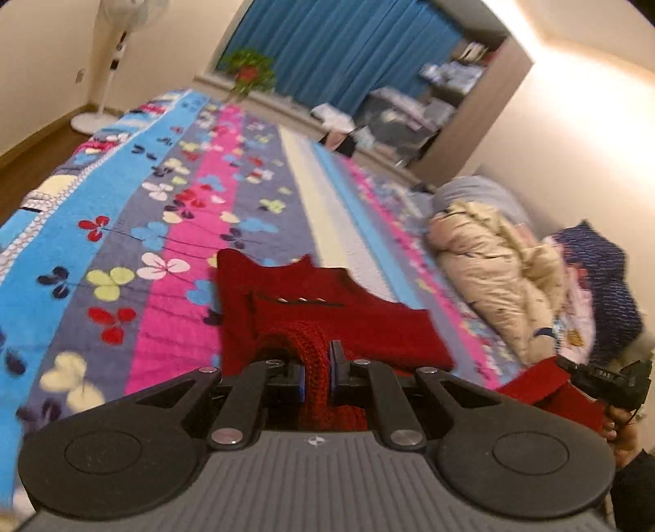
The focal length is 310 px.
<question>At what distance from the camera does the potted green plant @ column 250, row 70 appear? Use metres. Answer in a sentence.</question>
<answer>In this image, the depth of the potted green plant @ column 250, row 70 is roughly 1.812 metres.</answer>
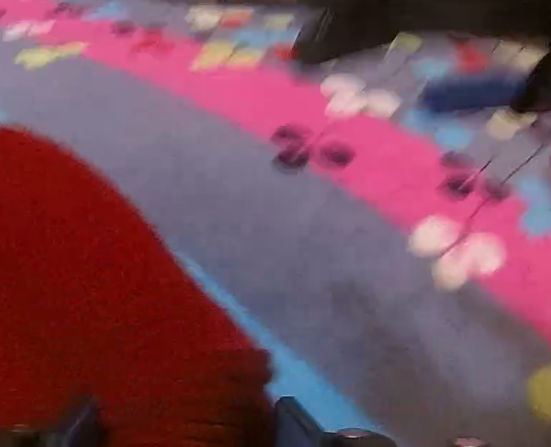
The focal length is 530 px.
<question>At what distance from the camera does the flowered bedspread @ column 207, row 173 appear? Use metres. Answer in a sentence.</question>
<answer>In this image, the depth of the flowered bedspread @ column 207, row 173 is roughly 0.359 metres.</answer>
